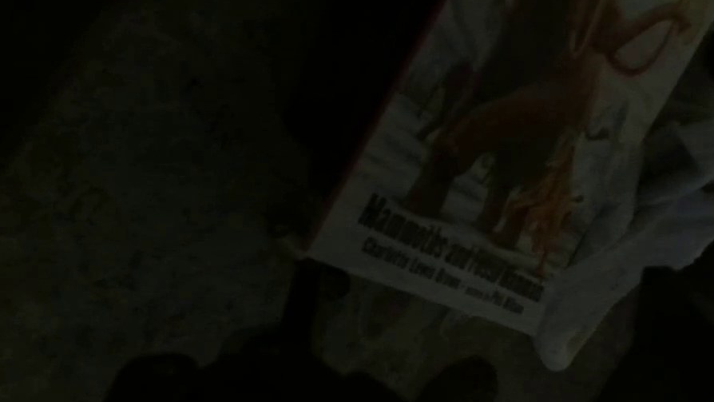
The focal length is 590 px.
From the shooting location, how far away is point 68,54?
0.161 meters

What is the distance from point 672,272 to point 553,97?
0.276 ft

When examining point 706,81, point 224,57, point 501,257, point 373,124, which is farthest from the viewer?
point 706,81

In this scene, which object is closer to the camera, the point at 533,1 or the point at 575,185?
the point at 533,1

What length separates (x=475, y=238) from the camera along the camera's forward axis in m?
0.212

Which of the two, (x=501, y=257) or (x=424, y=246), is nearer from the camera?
(x=424, y=246)

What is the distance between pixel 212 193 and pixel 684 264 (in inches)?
12.55

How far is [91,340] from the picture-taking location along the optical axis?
197 mm

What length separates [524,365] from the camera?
0.411 metres

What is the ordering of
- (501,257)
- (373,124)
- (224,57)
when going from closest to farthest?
(373,124) → (224,57) → (501,257)

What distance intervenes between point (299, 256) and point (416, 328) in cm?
11.1

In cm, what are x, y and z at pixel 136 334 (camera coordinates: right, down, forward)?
(-7.7, 4.7, 20.7)

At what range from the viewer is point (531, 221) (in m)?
0.234

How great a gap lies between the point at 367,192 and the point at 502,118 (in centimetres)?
5.8

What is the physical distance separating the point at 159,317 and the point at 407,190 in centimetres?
10.1

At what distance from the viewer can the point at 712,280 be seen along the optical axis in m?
0.546

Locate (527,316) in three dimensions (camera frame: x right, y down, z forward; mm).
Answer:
(77, 52, 261)

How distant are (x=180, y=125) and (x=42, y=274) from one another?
6.1cm

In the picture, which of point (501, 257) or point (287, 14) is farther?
point (501, 257)

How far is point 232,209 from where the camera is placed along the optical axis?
0.210 metres

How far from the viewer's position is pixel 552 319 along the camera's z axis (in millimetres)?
374

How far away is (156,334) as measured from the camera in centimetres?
21.2

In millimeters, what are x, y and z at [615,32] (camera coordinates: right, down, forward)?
(97, -63, 218)
